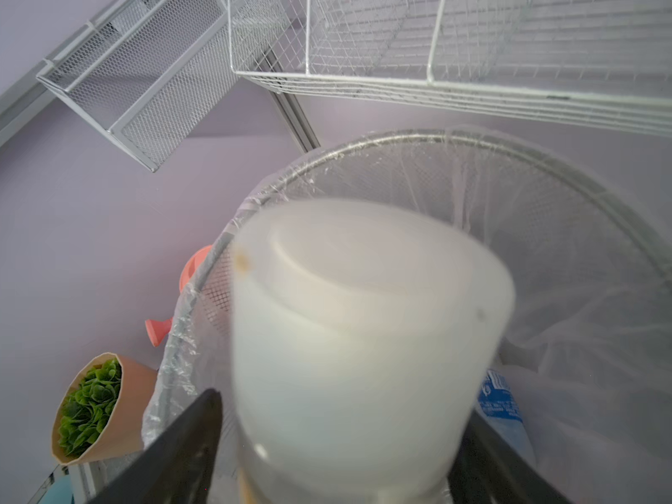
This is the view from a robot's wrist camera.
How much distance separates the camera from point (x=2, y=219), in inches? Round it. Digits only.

14

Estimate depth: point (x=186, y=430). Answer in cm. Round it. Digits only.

8

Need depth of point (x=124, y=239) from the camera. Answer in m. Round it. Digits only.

0.48

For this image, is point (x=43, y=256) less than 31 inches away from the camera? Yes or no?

yes

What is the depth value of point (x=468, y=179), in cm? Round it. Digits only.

19

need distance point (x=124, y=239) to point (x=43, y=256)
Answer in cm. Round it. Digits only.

10

